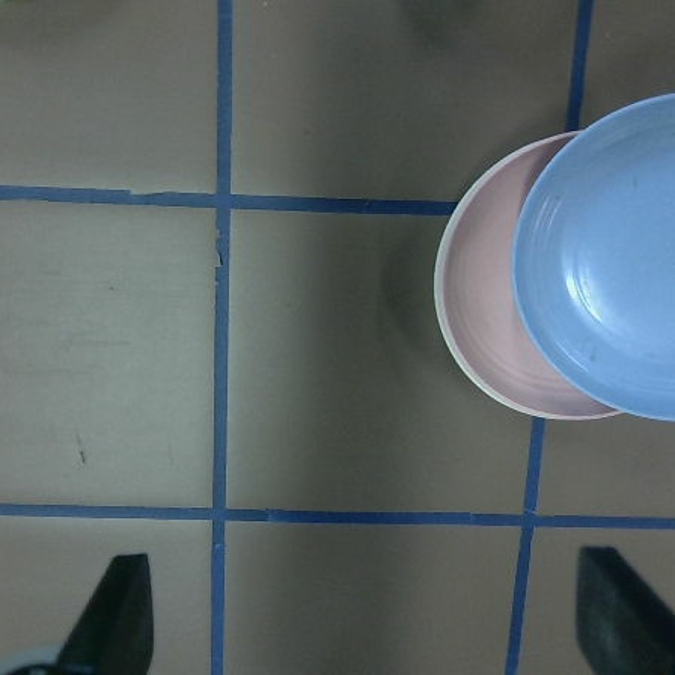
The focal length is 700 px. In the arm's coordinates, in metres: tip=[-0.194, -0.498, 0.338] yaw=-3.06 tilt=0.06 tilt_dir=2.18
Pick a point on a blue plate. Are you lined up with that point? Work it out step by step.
Blue plate: at (648, 253)
Where the gripper would land: (312, 317)
Gap right in the image ≈ 0.242 m
Gap up in the image ≈ 0.041 m
Image right, in the arm's axes = (cos(yaw), sin(yaw)) = (cos(-3.06), sin(-3.06)) = (-0.997, -0.082)
Image up, in the arm's axes = (-sin(yaw), cos(yaw)) = (0.082, -0.997)
Move = gap right × image right + gap up × image up = 0.242 × (-0.997, -0.082) + 0.041 × (0.082, -0.997) = (-0.238, -0.061) m
New position = tip + move = (-0.194, -0.498) + (-0.238, -0.061) = (-0.432, -0.559) m
Distance to move = √((-0.238)² + (-0.061)²) = 0.246 m
Lined up (within 0.02 m)? 0.246 ≥ 0.02, so no
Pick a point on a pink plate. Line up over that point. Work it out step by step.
Pink plate: at (490, 344)
Where the gripper would land: (312, 317)
Gap right in the image ≈ 0.129 m
Gap up in the image ≈ -0.023 m
Image right, in the arm's axes = (cos(yaw), sin(yaw)) = (cos(-3.06), sin(-3.06)) = (-0.997, -0.082)
Image up, in the arm's axes = (-sin(yaw), cos(yaw)) = (0.082, -0.997)
Move = gap right × image right + gap up × image up = 0.129 × (-0.997, -0.082) + (-0.023) × (0.082, -0.997) = (-0.130, 0.012) m
New position = tip + move = (-0.194, -0.498) + (-0.130, 0.012) = (-0.324, -0.486) m
Distance to move = √((-0.130)² + 0.012²) = 0.131 m
Lined up to begin with (within 0.02 m)? 0.131 ≥ 0.02, so no
